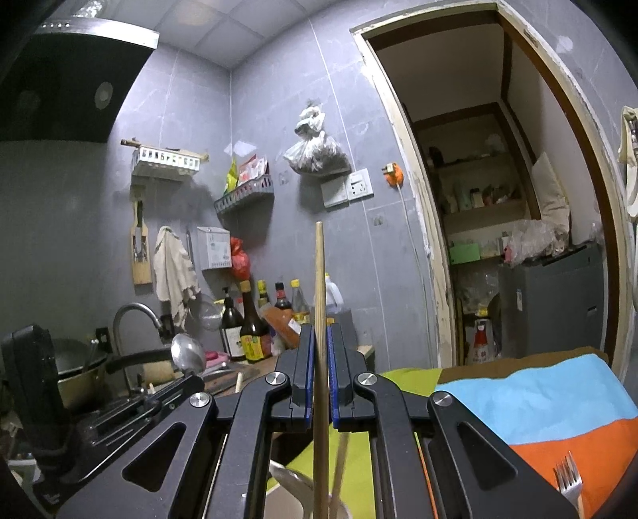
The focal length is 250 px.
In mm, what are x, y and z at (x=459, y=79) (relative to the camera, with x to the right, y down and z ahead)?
(1098, -1439, 1228)

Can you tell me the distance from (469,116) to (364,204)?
1.72 metres

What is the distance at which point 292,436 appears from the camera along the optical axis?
0.36m

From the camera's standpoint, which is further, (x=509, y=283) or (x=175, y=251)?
(x=509, y=283)

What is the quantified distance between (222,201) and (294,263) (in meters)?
0.40

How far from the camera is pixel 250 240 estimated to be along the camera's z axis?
1007mm

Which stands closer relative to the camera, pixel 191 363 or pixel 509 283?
pixel 191 363

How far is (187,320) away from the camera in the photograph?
773 millimetres

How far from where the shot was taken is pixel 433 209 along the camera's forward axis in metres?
0.65

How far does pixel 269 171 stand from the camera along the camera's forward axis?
3.054ft

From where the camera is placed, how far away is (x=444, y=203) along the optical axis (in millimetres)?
1690

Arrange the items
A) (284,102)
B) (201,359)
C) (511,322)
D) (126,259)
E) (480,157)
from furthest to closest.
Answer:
(480,157)
(511,322)
(284,102)
(126,259)
(201,359)

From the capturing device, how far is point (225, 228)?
3.255 ft

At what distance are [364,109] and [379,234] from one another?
17.21 inches

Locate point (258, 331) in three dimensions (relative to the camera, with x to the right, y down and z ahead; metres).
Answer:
(-0.185, 0.204, 0.743)

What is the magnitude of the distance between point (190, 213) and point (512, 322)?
157.9 centimetres

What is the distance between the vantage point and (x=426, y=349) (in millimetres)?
652

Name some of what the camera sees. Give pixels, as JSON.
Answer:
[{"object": "chopstick", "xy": [320, 288]}]
